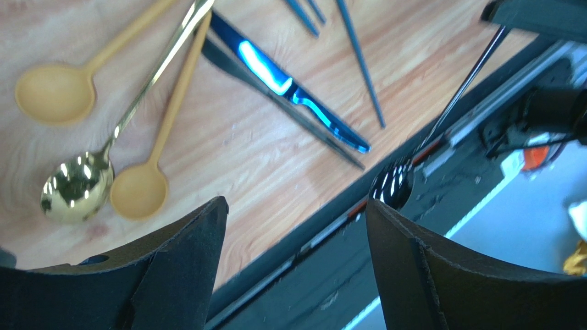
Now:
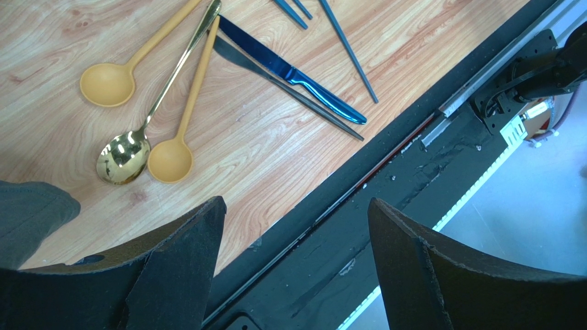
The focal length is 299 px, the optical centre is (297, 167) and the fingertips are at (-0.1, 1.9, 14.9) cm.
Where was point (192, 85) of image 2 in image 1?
[171, 97]
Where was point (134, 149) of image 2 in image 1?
[92, 179]
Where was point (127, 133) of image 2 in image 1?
[83, 155]
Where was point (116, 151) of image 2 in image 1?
[68, 178]
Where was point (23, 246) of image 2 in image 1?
out of view
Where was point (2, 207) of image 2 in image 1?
out of view
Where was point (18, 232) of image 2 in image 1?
out of view
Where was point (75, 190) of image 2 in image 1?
[13, 224]
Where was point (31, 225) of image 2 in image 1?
out of view
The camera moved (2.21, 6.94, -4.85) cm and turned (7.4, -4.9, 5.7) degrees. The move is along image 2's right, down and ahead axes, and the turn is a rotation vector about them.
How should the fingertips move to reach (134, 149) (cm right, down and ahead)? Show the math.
Match in image 1: (92, 179)
Lens distortion: small
Without the rotation = (92, 179) rotated by (-7.4, 4.9, -5.7) degrees = (128, 235)
Disparity in y = 235 - 149 = 86 px
Pixels from centre = 235 - 167 = 68 px
Depth = (focal length × move down - pixels from centre × move ahead) / disparity = (299 × 6.94 - 68 × (-4.85)) / 86 = (2075.06 - (-329.8)) / 86 = 2404.86 / 86 = 28.0 cm
Right of the camera ≈ -15.4 cm
Down from the camera ≈ -1.8 cm
Offset = (right, down, depth) - fingertips = (-15.4, -1.8, 28.0) - (-0.1, 1.9, 14.9) = (-15.3, -3.7, 13.1) cm
Between the fingers? no
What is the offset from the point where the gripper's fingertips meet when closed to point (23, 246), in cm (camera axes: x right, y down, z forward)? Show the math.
Match in image 1: out of view, so can't triangulate
Estimated depth ≈ 16.7 cm
Right of the camera ≈ -15.5 cm
Down from the camera ≈ 4.4 cm
Offset = (right, down, depth) - fingertips = (-15.5, 4.4, 16.7) - (-0.1, 1.9, 14.9) = (-15.4, 2.5, 1.8) cm
Between the fingers? no
